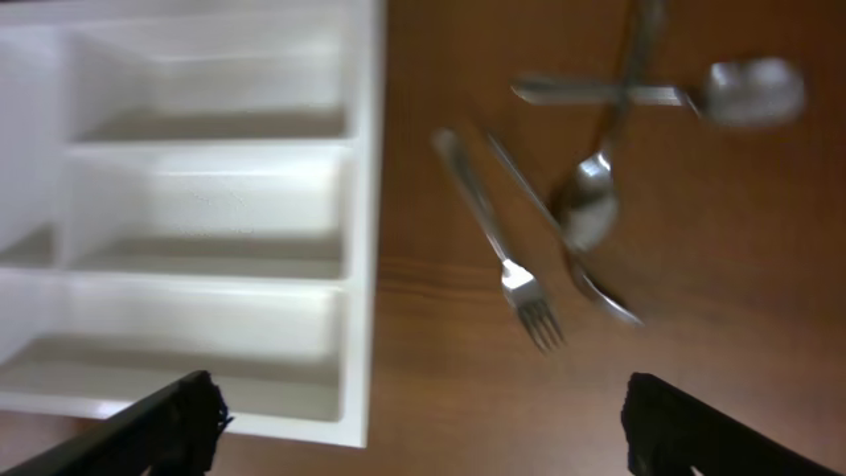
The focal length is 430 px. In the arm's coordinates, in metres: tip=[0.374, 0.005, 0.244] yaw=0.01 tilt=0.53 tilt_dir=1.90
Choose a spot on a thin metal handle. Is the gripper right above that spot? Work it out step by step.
Thin metal handle: at (444, 139)
Going straight down, the gripper lands at: (478, 305)
Gap right in the picture ≈ -0.025 m
Gap up in the picture ≈ 0.130 m
Picture right, in the arm's axes = (cos(yaw), sin(yaw)) = (cos(0.01), sin(0.01)) = (1.000, 0.010)
Picture up, in the arm's axes = (-sin(yaw), cos(yaw)) = (-0.010, 1.000)
Move = gap right · picture right + gap up · picture up = -0.025 · (1.000, 0.010) + 0.130 · (-0.010, 1.000) = (-0.026, 0.130) m
Goal = tip + move = (0.374, 0.005) + (-0.026, 0.130) = (0.348, 0.135) m
Distance to move = √((-0.026)² + 0.130²) = 0.133 m
Lined up (within 0.02 m)? 0.133 ≥ 0.02, so no
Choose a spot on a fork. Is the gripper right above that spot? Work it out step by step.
Fork: at (521, 286)
Going straight down, the gripper lands at: (478, 305)
Gap right in the picture ≈ 0.033 m
Gap up in the picture ≈ 0.015 m
Picture right, in the arm's axes = (cos(yaw), sin(yaw)) = (cos(0.01), sin(0.01)) = (1.000, 0.010)
Picture up, in the arm's axes = (-sin(yaw), cos(yaw)) = (-0.010, 1.000)
Move = gap right · picture right + gap up · picture up = 0.033 · (1.000, 0.010) + 0.015 · (-0.010, 1.000) = (0.033, 0.015) m
Goal = tip + move = (0.374, 0.005) + (0.033, 0.015) = (0.407, 0.020) m
Distance to move = √(0.033² + 0.015²) = 0.036 m
Lined up (within 0.02 m)? 0.036 ≥ 0.02, so no
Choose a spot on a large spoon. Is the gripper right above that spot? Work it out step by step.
Large spoon: at (750, 94)
Going straight down, the gripper lands at: (478, 305)
Gap right in the picture ≈ 0.195 m
Gap up in the picture ≈ 0.153 m
Picture right, in the arm's axes = (cos(yaw), sin(yaw)) = (cos(0.01), sin(0.01)) = (1.000, 0.010)
Picture up, in the arm's axes = (-sin(yaw), cos(yaw)) = (-0.010, 1.000)
Move = gap right · picture right + gap up · picture up = 0.195 · (1.000, 0.010) + 0.153 · (-0.010, 1.000) = (0.193, 0.155) m
Goal = tip + move = (0.374, 0.005) + (0.193, 0.155) = (0.567, 0.160) m
Distance to move = √(0.193² + 0.155²) = 0.248 m
Lined up (within 0.02 m)? 0.248 ≥ 0.02, so no
